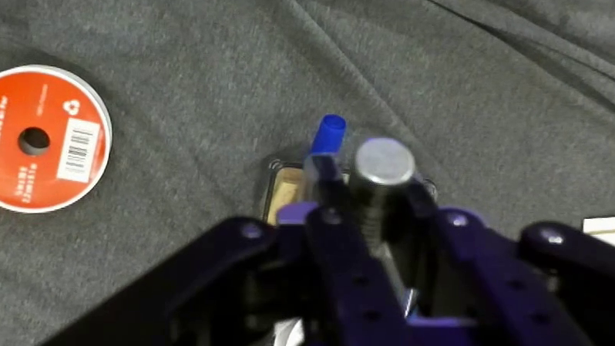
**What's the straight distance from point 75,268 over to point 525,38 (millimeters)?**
It comes to 406 mm.

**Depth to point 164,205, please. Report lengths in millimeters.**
Roughly 440 mm.

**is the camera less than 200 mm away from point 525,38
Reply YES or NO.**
NO.

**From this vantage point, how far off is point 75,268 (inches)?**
It's roughly 17 in from the lens.

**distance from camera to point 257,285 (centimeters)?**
Maybe 12 cm.

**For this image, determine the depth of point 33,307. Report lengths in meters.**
Somewhere near 0.43 m.

